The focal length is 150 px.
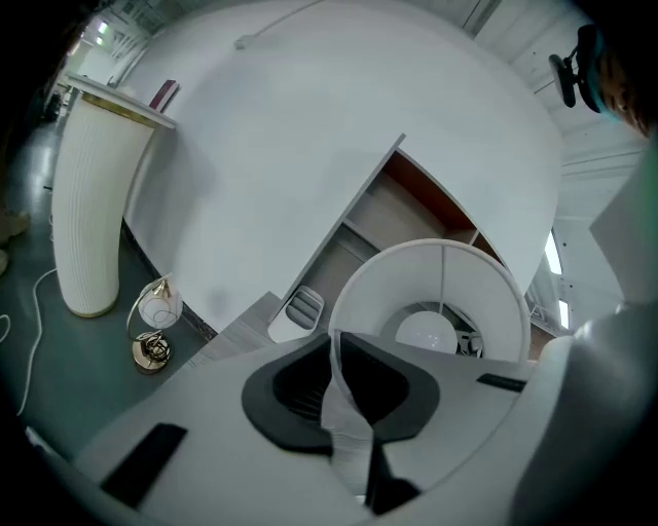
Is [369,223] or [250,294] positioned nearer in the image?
[369,223]

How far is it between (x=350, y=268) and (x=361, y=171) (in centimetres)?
30.9

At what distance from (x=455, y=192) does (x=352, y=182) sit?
1.199 ft

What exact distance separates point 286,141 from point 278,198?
0.657 feet

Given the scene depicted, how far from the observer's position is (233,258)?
50.9cm

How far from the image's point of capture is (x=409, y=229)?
45.8 cm

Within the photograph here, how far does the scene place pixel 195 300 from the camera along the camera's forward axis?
1.823 ft

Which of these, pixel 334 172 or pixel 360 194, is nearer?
pixel 360 194

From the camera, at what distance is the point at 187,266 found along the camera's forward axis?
1.732 ft

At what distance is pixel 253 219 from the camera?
1.574ft

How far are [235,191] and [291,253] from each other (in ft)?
0.977

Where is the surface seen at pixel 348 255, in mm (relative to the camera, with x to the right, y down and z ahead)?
(54, -16, 477)

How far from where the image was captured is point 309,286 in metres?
0.501

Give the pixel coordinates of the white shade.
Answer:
(432, 293)

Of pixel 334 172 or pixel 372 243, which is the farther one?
pixel 334 172

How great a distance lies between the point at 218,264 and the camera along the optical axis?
0.518 metres

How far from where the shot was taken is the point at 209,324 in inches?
22.51

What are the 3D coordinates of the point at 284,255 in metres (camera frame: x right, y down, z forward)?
(-0.153, -0.017, 0.497)
